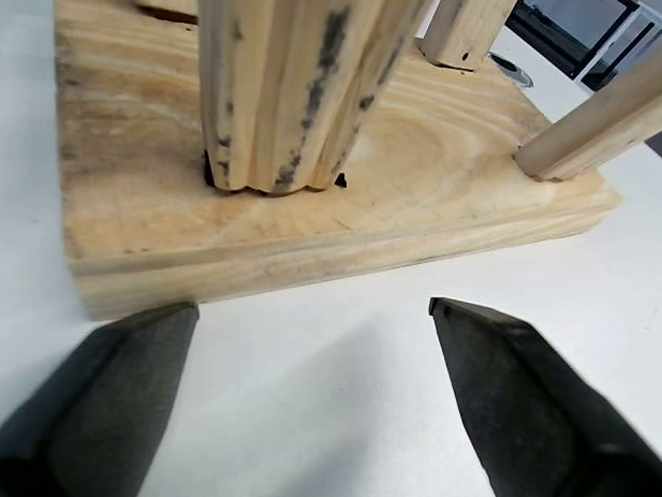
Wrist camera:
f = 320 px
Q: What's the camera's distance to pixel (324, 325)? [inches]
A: 5 inches
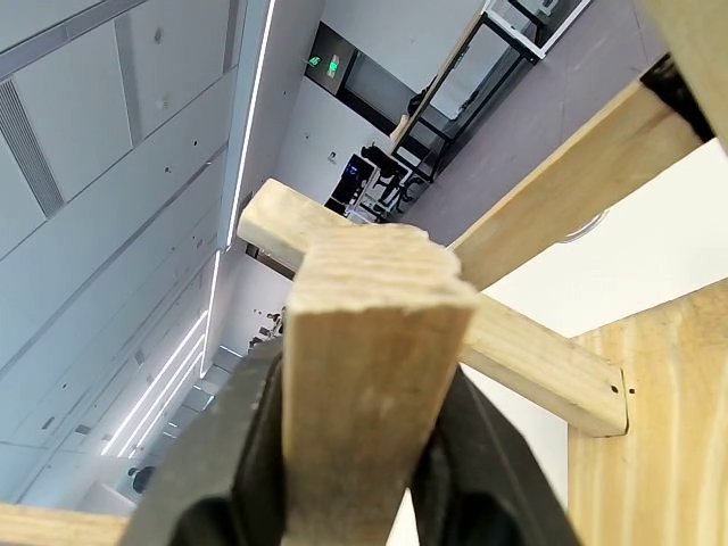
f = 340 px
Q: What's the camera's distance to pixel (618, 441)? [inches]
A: 8 inches
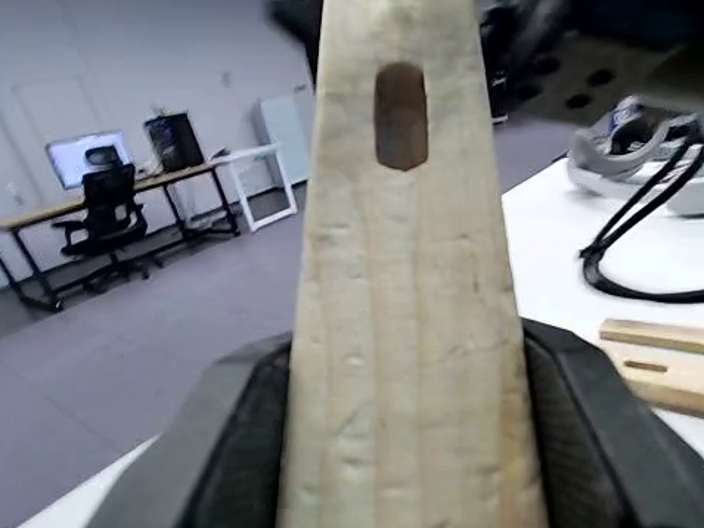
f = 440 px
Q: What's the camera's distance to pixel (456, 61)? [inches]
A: 4 inches
